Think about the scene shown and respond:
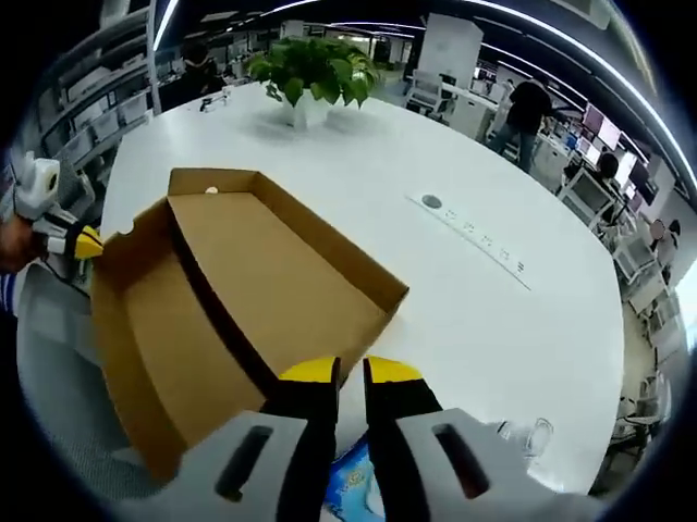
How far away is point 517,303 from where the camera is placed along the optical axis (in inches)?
11.32

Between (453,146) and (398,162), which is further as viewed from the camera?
(453,146)

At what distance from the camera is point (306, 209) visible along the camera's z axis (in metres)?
0.294

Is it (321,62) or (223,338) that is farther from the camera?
(321,62)

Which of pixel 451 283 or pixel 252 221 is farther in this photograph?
pixel 451 283

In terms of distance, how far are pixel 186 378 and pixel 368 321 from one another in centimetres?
21.8

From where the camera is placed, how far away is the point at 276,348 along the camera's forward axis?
5.80 inches

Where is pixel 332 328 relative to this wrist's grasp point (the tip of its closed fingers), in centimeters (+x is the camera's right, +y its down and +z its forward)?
(-2.6, 0.7, 6.3)

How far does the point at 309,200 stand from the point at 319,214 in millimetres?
40

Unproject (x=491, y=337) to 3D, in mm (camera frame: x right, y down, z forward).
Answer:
(190, 108, 251)

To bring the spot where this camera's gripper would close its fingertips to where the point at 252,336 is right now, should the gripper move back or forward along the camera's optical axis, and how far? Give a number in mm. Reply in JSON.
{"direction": "forward", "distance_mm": 19}

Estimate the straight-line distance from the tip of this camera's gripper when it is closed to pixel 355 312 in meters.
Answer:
0.098

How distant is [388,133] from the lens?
62.3cm

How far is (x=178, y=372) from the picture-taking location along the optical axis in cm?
18.3

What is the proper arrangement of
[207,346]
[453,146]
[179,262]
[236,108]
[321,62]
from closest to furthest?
[207,346]
[179,262]
[321,62]
[453,146]
[236,108]

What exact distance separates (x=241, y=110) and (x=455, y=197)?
34.75 inches

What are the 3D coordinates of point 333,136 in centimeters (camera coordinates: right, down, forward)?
(-4.3, -33.0, 56.5)

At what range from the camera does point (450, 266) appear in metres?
0.320

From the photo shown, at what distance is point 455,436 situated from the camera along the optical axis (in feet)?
0.144

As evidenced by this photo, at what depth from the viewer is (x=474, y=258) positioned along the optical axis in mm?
336

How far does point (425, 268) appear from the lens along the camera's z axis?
1.031 feet

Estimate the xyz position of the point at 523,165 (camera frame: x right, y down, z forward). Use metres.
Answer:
(1.960, -1.034, 1.888)

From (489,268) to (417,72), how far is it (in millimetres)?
3316

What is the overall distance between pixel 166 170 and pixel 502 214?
0.848 metres

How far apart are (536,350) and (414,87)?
3.419 metres

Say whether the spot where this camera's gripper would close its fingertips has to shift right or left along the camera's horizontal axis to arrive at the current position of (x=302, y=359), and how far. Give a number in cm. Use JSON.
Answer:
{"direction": "left", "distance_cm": 4.5}

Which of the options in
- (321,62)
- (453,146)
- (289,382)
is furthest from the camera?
(453,146)
